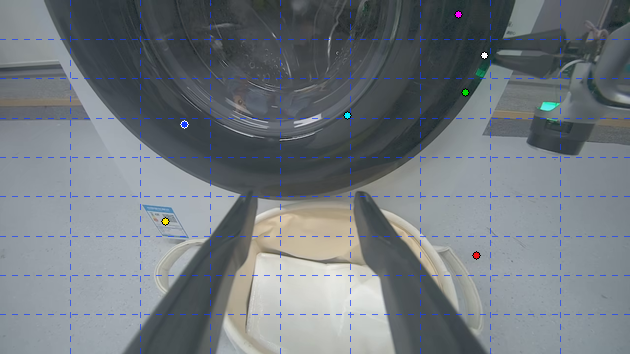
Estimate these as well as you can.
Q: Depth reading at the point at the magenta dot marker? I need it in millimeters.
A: I'd say 220 mm.
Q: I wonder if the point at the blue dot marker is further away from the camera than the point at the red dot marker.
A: no
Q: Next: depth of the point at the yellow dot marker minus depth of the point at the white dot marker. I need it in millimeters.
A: Looks like 295 mm.
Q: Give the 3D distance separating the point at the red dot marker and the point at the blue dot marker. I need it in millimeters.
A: Roughly 675 mm in a straight line.
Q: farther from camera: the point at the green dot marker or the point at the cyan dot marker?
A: That's the point at the cyan dot marker.
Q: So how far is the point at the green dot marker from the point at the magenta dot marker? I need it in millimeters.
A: Straight line: 79 mm.
